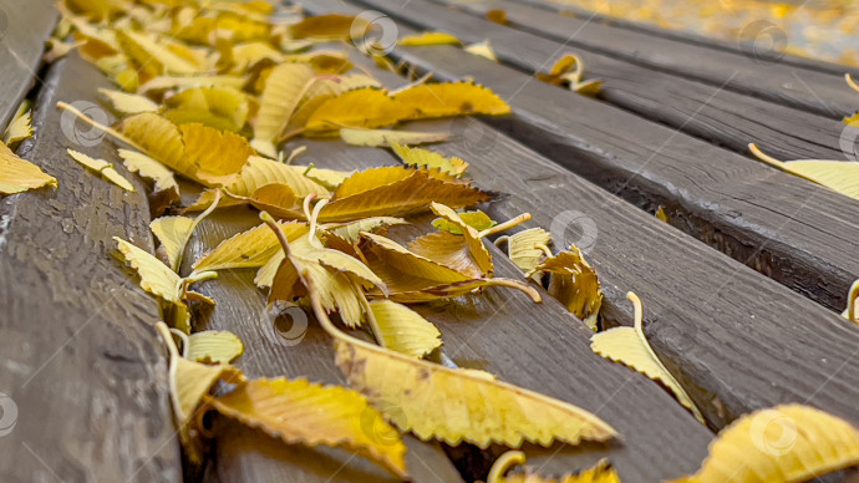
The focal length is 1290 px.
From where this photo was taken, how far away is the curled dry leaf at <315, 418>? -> about 10.8 inches
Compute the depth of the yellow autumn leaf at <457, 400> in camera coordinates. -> about 11.1 inches
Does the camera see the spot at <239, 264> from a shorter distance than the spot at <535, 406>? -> no
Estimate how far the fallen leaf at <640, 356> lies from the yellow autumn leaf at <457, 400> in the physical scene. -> about 1.9 inches
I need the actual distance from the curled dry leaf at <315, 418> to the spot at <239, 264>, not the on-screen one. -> about 3.0 inches
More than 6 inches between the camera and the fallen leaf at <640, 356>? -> yes
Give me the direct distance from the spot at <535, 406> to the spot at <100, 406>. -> about 3.7 inches
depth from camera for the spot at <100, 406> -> about 10.4 inches
